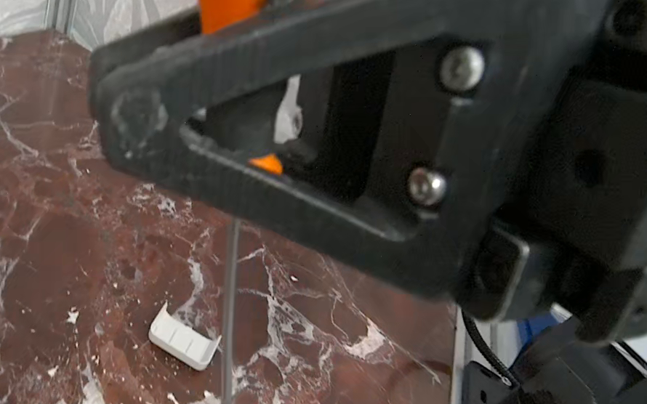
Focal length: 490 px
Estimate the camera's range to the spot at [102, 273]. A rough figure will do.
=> 40 centimetres
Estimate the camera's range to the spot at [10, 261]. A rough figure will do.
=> 36 centimetres
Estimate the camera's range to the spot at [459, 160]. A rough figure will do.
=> 10 centimetres
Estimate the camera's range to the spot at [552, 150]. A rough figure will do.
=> 10 centimetres
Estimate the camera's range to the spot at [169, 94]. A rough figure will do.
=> 7 centimetres
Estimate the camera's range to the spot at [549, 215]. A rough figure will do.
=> 10 centimetres
